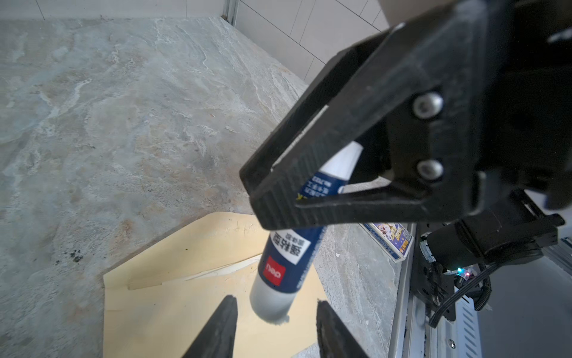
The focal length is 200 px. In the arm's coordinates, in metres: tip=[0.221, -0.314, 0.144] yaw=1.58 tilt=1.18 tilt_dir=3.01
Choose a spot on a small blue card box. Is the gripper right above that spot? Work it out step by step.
Small blue card box: at (389, 238)
Where the gripper would land: (268, 310)
Offset right in the image ≈ 0.246 m
Offset up in the image ≈ 0.130 m
Image right, in the arm's axes = (cos(yaw), sin(yaw)) = (cos(1.58), sin(1.58)) = (-0.009, 1.000)
Image up, in the arm's axes = (-sin(yaw), cos(yaw)) = (-1.000, -0.009)
Move = offset right × image right + offset up × image up = 0.246 × (-0.009, 1.000) + 0.130 × (-1.000, -0.009) = (-0.132, 0.245) m
Target = tip + move = (0.221, -0.314) + (-0.132, 0.245) = (0.089, -0.069) m
Length of the move = √((-0.132)² + 0.245²) = 0.278 m
Lined up (within 0.02 m)? 0.278 ≥ 0.02, so no
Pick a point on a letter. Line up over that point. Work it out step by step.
Letter: at (229, 269)
Where the gripper would land: (268, 310)
Offset right in the image ≈ -0.006 m
Offset up in the image ≈ 0.060 m
Image right, in the arm's axes = (cos(yaw), sin(yaw)) = (cos(1.58), sin(1.58)) = (-0.009, 1.000)
Image up, in the arm's axes = (-sin(yaw), cos(yaw)) = (-1.000, -0.009)
Move = offset right × image right + offset up × image up = -0.006 × (-0.009, 1.000) + 0.060 × (-1.000, -0.009) = (-0.060, -0.007) m
Target = tip + move = (0.221, -0.314) + (-0.060, -0.007) = (0.161, -0.321) m
Length of the move = √((-0.060)² + (-0.007)²) = 0.060 m
Already lined up (within 0.02 m)? 0.060 ≥ 0.02, so no
